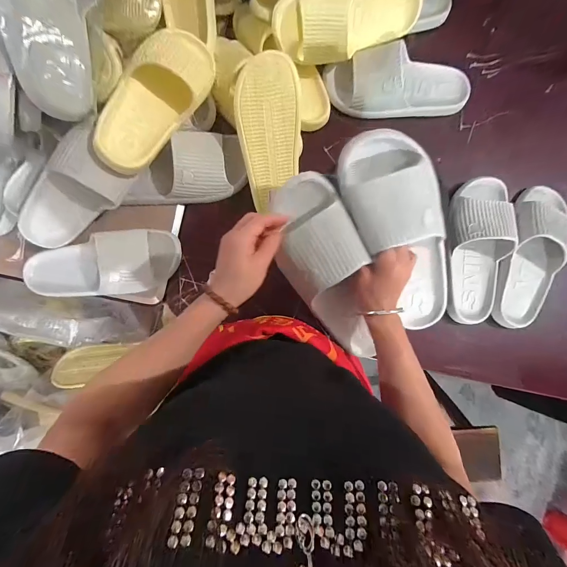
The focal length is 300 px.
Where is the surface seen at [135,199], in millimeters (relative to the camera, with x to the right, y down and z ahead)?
(-260, -148, 523)

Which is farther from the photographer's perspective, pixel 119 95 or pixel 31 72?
pixel 119 95

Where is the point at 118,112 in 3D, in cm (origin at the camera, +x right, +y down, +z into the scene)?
(-23.5, -24.4, 42.3)

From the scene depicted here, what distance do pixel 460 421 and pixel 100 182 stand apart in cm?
113.8

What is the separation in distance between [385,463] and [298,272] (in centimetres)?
24.2

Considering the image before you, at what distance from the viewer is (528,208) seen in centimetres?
54.8

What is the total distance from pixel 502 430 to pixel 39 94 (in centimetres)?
175.2

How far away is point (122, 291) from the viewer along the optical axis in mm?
502

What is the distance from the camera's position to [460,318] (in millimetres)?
546

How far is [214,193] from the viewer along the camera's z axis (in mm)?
529

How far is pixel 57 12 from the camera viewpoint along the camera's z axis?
0.349 m

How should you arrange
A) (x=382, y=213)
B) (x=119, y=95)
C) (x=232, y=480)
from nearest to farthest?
(x=232, y=480)
(x=382, y=213)
(x=119, y=95)

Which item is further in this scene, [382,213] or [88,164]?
[88,164]

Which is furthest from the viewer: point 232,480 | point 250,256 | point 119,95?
point 119,95

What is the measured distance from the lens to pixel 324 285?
37.7 centimetres

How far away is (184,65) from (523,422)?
171.6cm

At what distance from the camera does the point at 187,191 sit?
0.514 metres

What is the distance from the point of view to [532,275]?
1.812 ft

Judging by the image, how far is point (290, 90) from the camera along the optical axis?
0.465 metres

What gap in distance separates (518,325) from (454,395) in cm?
89.5

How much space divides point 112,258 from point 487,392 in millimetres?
1493

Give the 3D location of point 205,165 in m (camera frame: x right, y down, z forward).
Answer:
(-0.131, -0.199, 0.500)

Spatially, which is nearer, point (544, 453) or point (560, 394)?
point (560, 394)
